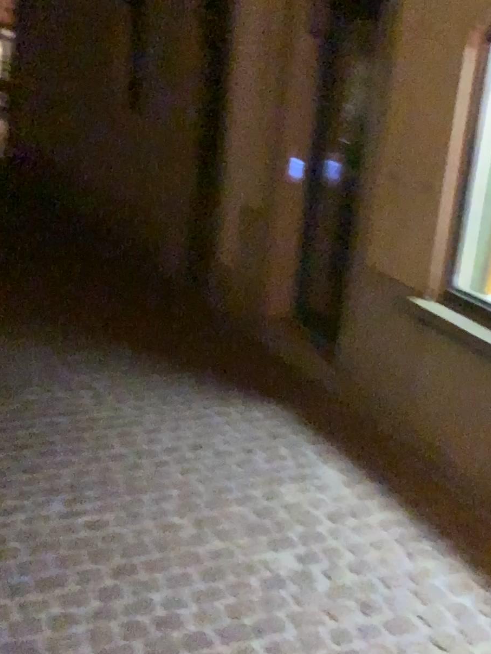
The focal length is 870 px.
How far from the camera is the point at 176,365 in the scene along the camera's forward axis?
16.3 feet

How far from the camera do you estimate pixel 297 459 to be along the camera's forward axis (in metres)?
3.79

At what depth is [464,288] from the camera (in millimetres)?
3694

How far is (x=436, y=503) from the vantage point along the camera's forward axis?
3420 mm

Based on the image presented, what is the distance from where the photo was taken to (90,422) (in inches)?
162

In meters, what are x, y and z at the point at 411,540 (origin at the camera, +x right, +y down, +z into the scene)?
(0.59, 0.76, 3.15)

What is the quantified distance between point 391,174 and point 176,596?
2230 mm

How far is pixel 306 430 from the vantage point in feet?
13.4

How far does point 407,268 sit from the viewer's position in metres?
3.96

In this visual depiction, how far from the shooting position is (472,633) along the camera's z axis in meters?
2.66

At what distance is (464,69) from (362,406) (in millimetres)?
1726

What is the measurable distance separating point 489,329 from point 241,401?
58.2 inches

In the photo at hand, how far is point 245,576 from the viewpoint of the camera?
2912 millimetres

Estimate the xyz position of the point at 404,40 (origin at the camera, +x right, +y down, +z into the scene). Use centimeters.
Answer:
(73, -132, 391)

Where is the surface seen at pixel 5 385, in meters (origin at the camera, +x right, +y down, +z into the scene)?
(-1.20, 0.29, 4.52)
